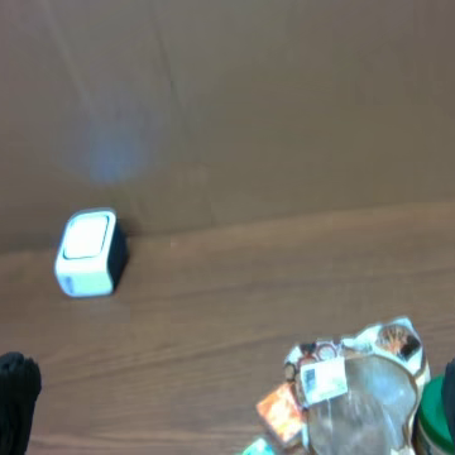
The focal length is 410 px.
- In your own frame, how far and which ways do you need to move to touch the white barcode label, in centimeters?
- right: 7.2 cm, down: 23.0 cm, forward: 23.1 cm
